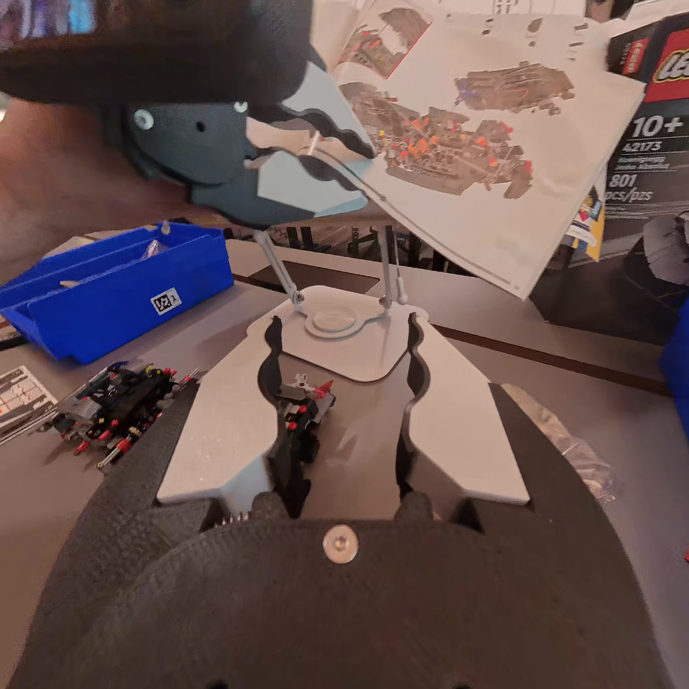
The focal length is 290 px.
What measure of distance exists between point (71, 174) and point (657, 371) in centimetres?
46.7

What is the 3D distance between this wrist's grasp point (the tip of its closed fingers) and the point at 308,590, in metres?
0.12

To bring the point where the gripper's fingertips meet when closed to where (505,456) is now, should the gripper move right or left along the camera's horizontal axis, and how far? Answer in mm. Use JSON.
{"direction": "right", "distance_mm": 38}

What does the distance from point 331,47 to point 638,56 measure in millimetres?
252

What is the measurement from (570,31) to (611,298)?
9.55 inches

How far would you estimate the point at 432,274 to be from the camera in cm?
50.6

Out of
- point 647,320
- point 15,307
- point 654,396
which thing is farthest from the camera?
point 15,307

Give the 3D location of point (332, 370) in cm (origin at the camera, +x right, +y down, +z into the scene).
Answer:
(-1.3, 3.0, 33.1)

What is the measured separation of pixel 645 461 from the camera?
21.8cm

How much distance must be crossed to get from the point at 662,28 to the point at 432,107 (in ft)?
0.54

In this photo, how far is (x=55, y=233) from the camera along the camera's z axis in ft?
0.50

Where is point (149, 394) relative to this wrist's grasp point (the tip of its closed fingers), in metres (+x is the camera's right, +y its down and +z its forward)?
(-0.188, 0.063, 0.126)

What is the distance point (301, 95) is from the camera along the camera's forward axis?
0.15 meters

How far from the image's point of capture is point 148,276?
421 millimetres

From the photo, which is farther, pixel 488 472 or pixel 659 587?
pixel 659 587

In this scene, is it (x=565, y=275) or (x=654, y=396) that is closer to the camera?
(x=654, y=396)

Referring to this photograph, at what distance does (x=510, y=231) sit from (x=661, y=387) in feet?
0.71

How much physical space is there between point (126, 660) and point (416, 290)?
1.545 feet

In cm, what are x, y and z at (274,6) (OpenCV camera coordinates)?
(-1.3, -6.1, 5.2)

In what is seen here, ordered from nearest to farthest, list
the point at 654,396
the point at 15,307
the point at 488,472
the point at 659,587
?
the point at 488,472
the point at 659,587
the point at 654,396
the point at 15,307

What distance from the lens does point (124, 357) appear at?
1.318 feet

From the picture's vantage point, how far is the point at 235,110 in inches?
5.02

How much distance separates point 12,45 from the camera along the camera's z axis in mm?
69

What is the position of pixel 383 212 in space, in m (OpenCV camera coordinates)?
(0.034, -0.114, 0.251)

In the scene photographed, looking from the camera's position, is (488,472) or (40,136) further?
(40,136)

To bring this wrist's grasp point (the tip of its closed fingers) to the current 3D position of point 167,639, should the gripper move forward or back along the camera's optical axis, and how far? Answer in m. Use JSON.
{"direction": "back", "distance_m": 0.113}

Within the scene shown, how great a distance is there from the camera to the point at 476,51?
0.25m
